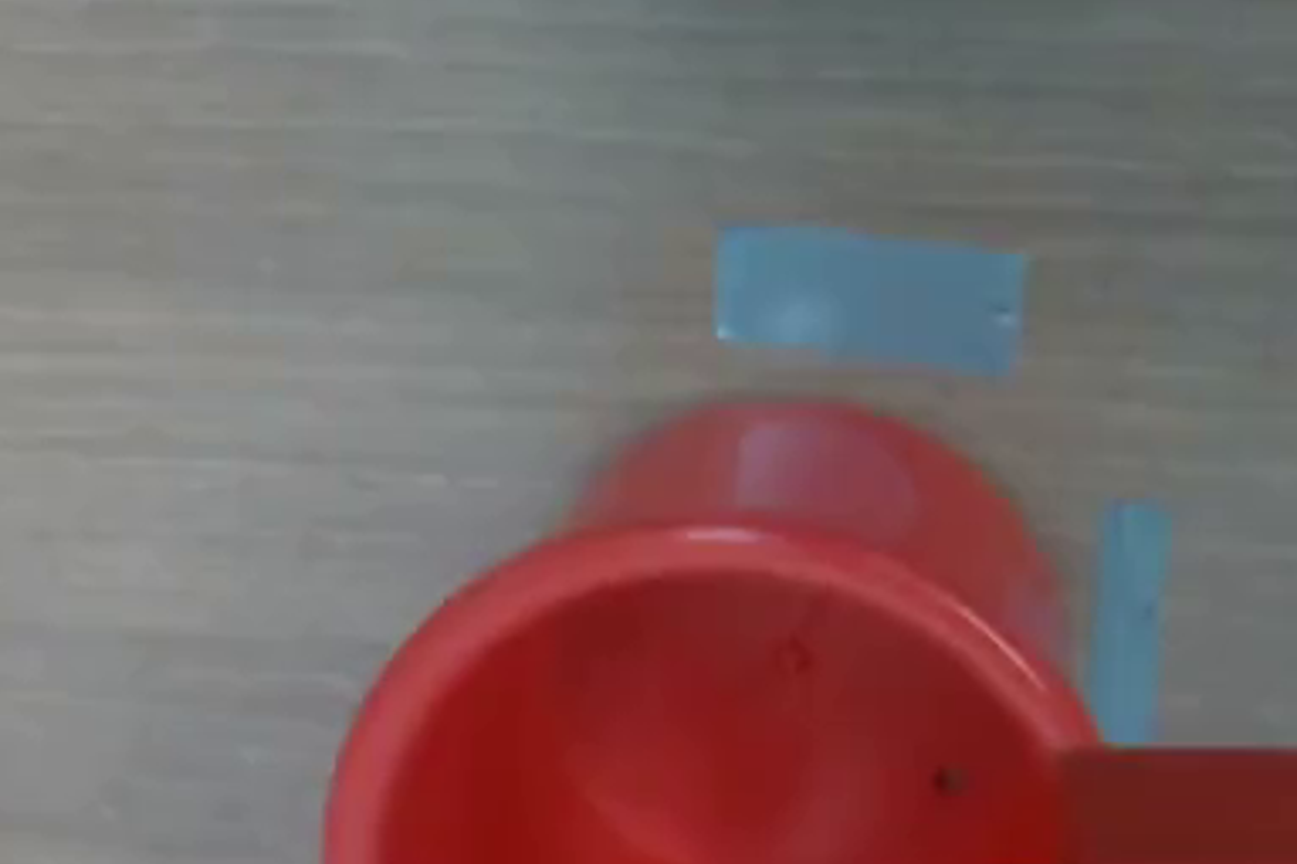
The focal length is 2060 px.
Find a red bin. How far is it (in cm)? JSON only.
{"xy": [678, 791], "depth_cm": 31.1}
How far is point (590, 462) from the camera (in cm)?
30.6
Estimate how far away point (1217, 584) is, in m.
0.301
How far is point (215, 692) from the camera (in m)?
0.322
